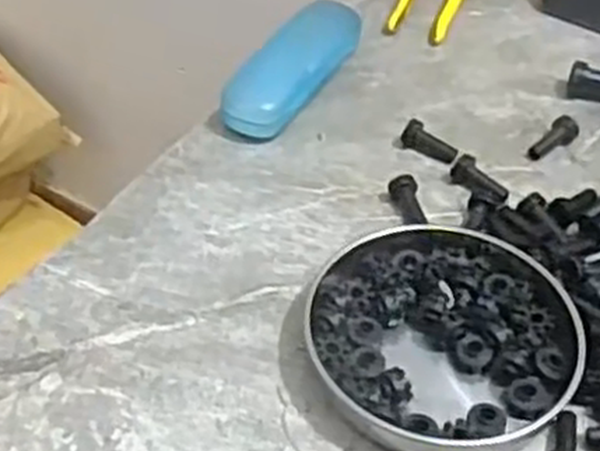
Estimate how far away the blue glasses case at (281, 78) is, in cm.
66.3
